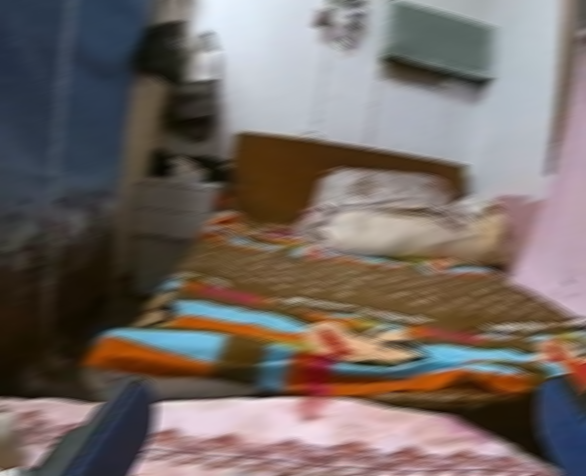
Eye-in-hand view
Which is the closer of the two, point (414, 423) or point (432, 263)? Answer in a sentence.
Of point (414, 423) and point (432, 263), the one in front from the camera's view is point (414, 423).
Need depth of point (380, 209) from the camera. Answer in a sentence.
The z-distance from the camera to point (380, 209) is 7 ft.
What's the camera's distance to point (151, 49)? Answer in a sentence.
The camera is separated from point (151, 49) by 6 ft.
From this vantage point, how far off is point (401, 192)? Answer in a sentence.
The camera is separated from point (401, 192) by 7 ft.
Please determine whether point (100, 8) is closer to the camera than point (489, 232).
yes
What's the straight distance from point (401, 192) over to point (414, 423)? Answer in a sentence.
Measured point to point, point (401, 192) and point (414, 423) are 6 ft apart.
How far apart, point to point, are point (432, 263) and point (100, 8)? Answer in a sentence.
Point (432, 263) and point (100, 8) sit about 6 ft from each other.
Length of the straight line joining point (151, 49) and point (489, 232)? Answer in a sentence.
distance from point (151, 49) to point (489, 232) is roughly 6 ft
